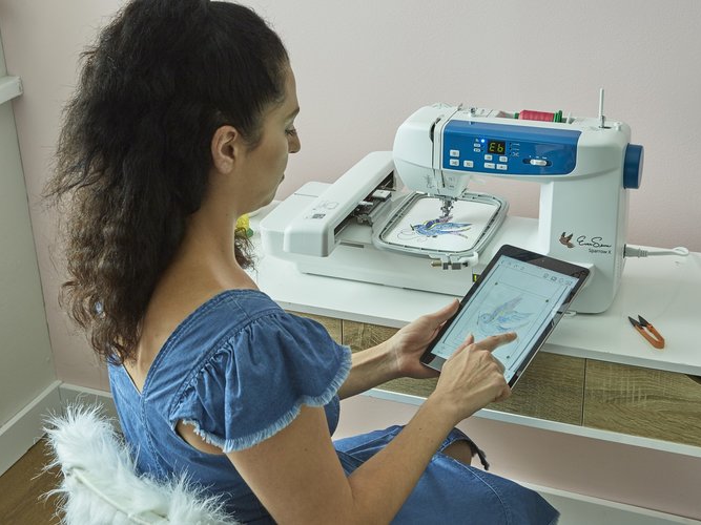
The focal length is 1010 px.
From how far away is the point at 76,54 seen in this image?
226cm

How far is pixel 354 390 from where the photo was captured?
1.54m

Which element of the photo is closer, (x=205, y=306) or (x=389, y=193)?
(x=205, y=306)

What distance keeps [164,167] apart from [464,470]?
2.22ft

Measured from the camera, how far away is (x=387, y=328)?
1.63 metres

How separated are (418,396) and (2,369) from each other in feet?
4.06

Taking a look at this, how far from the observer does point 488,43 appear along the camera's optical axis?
6.33 ft

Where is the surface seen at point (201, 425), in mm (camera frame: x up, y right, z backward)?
(-180, -165, -1114)

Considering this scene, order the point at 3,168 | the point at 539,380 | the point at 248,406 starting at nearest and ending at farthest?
the point at 248,406 → the point at 539,380 → the point at 3,168

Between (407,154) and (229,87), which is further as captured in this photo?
(407,154)

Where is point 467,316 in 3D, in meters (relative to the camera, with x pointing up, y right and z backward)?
(-0.08, 0.18, -1.56)

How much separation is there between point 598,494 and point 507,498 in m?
0.85

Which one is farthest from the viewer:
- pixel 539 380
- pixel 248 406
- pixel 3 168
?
pixel 3 168

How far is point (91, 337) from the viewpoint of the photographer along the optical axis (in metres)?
1.25

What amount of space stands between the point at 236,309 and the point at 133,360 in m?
0.18

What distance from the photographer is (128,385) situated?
4.08 feet

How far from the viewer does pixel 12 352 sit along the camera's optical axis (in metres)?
2.47

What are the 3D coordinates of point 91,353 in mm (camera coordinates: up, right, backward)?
(-230, -654, -2553)

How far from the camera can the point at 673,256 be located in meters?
1.82

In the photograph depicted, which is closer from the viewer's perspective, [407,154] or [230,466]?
[230,466]

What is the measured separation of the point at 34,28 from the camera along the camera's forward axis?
2260 millimetres

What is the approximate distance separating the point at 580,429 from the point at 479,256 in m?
0.32

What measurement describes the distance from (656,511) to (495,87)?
99cm
